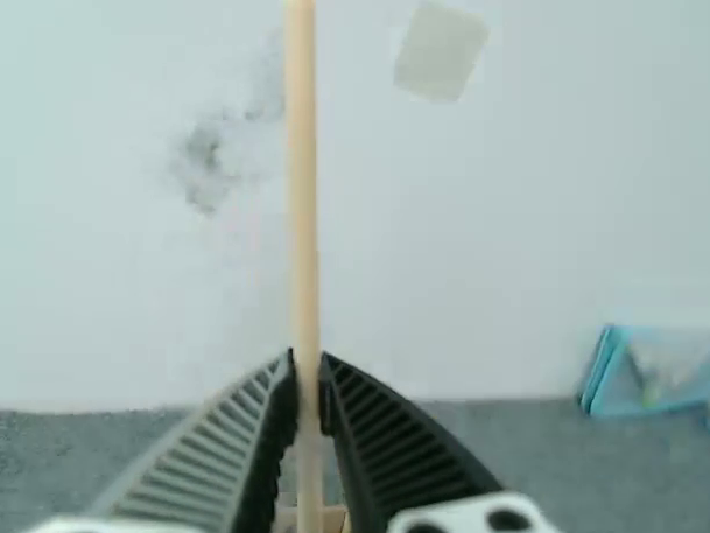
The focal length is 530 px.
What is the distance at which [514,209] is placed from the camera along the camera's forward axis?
0.45 metres

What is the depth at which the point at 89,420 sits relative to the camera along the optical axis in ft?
1.44

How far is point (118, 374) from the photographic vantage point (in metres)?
0.47

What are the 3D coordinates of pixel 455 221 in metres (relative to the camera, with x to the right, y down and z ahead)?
(0.084, -0.038, 0.446)

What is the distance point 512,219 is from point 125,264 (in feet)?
1.05

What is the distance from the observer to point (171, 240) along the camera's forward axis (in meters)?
0.41

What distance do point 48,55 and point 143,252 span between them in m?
0.15

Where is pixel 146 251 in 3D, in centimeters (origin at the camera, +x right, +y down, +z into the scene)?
(-16.1, -1.2, 40.7)

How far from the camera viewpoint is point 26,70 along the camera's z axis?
30.9cm

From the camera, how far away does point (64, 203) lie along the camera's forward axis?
371 mm

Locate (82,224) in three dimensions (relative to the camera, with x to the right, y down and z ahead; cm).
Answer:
(-19.8, -3.1, 38.3)

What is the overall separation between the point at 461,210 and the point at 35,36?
12.45 inches

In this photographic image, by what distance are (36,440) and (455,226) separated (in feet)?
1.25

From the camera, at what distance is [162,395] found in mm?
499

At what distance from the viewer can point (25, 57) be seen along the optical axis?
0.30 m

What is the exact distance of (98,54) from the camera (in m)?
0.31
